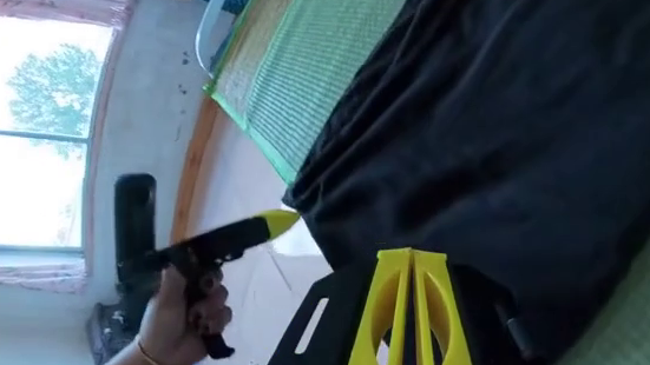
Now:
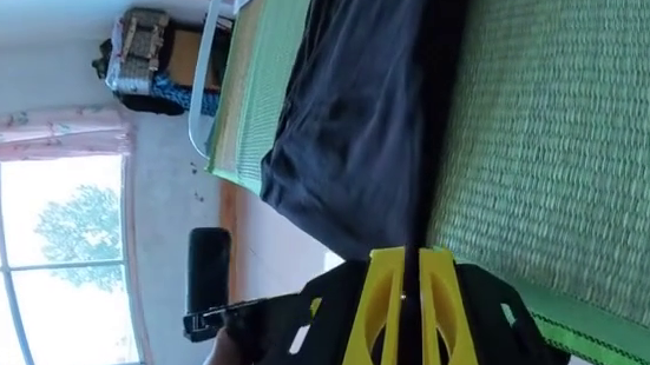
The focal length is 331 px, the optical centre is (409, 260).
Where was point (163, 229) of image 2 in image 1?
[136, 115]
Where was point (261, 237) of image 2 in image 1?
[236, 150]
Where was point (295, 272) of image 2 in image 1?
[265, 202]
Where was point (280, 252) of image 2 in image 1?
[253, 174]
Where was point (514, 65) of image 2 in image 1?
out of view
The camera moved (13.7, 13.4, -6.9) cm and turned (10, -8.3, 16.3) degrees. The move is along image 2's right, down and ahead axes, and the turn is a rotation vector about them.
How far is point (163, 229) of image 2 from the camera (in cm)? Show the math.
In image 1: (136, 115)
Lens distortion: too large to triangulate
Estimated depth ≈ 297.0 cm
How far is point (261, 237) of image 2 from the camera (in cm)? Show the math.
In image 1: (236, 150)
Lens distortion: too large to triangulate
Estimated depth ≈ 278.8 cm
